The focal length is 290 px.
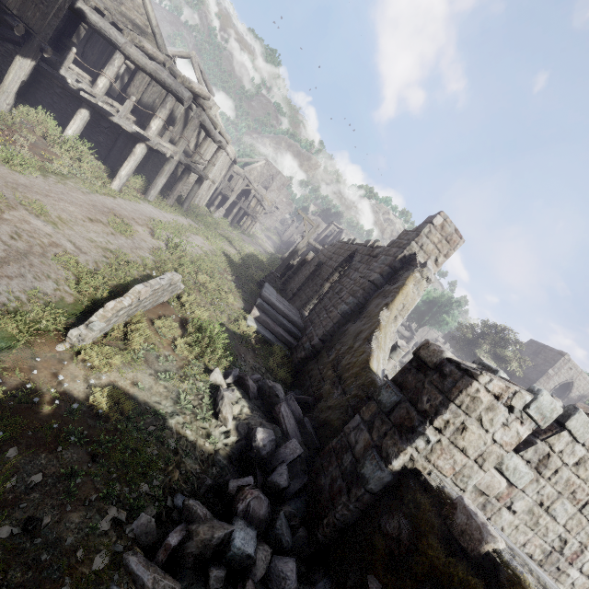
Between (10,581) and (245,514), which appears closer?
(10,581)

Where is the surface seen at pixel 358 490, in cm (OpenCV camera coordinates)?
(95, 291, 438)

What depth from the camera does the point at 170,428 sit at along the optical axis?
4836mm

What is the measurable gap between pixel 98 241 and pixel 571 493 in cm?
1105

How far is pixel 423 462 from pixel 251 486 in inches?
100

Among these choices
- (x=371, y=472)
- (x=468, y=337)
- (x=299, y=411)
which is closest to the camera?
(x=371, y=472)

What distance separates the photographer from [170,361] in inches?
236

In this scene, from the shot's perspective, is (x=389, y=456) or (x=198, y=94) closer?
(x=389, y=456)

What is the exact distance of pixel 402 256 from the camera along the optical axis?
9250mm

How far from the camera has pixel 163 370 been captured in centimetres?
574

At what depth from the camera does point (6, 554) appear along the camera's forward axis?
8.71 feet

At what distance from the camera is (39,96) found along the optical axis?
13.3m

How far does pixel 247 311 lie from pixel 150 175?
11.9 m

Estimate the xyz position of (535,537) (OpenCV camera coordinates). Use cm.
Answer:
(433, 436, 530)

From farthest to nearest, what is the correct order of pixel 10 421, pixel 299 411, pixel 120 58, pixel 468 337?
pixel 468 337
pixel 120 58
pixel 299 411
pixel 10 421

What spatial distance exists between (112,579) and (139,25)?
18755 millimetres

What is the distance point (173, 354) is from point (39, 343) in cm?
234

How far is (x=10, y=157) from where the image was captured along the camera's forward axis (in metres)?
7.16

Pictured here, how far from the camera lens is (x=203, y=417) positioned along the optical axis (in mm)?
5469

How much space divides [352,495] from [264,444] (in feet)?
5.38

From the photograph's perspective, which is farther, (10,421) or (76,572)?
(10,421)

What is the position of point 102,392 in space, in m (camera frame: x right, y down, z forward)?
(-2.88, 1.47, 4.41)

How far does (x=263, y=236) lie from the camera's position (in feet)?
194
